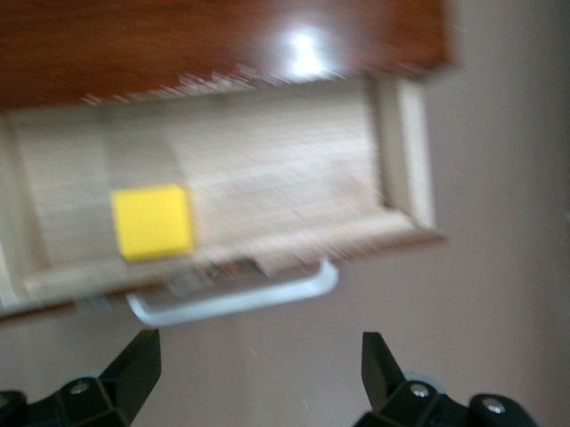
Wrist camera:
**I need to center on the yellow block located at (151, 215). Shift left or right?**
left

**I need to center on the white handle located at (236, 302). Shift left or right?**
left

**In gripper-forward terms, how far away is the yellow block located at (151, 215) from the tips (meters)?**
approx. 0.098 meters

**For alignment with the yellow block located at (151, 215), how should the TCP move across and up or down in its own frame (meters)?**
left 0.088 meters, up 0.048 meters

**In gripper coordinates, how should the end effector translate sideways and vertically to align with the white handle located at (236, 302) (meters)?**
left 0.029 meters, down 0.024 meters

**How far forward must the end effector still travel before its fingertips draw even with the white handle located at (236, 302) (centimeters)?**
approx. 11.4 centimeters

